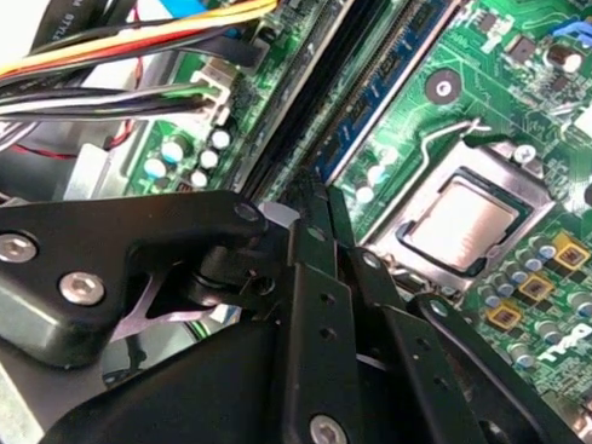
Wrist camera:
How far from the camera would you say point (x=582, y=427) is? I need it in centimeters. 23.4 cm
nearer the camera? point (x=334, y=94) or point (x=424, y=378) point (x=424, y=378)
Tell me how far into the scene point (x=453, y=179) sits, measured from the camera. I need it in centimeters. 17.5 cm
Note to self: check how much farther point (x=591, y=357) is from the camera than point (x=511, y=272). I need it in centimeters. 2.9 cm
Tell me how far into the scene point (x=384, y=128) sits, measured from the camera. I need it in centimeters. 17.1 cm
